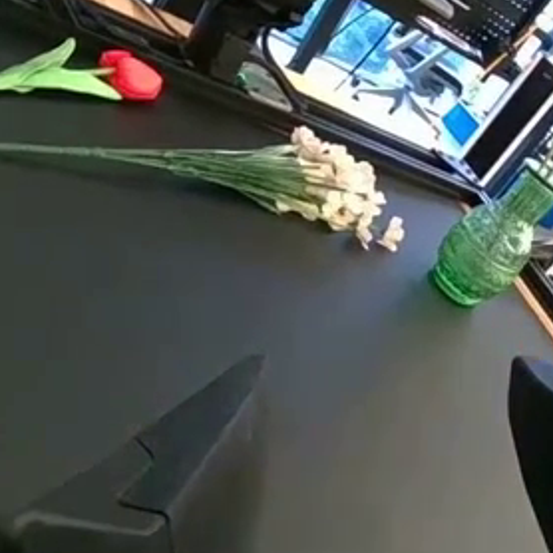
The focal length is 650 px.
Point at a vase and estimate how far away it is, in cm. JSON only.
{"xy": [484, 251], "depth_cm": 57.0}
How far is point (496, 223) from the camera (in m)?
0.571
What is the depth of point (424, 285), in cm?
59.0
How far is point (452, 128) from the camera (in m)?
3.621
